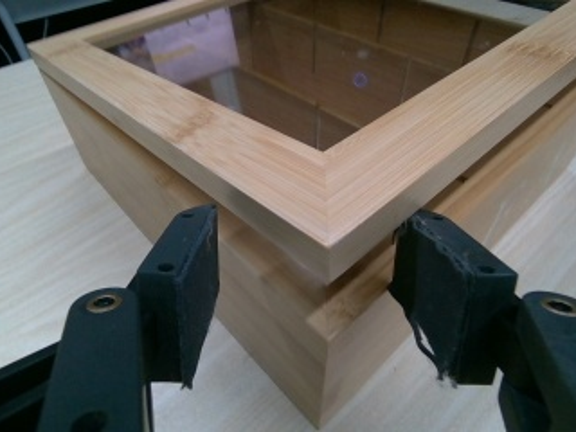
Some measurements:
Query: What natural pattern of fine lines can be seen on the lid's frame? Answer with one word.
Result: Grain
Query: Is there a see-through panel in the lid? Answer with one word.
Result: Yes
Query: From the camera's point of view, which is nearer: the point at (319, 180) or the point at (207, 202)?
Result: The point at (319, 180)
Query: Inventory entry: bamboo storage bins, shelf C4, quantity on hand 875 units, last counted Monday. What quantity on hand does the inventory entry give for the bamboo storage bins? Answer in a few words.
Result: 875 units
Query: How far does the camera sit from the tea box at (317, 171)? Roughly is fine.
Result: 4 in
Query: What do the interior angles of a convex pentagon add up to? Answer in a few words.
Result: 540 degrees
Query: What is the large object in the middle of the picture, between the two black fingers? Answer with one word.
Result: Box
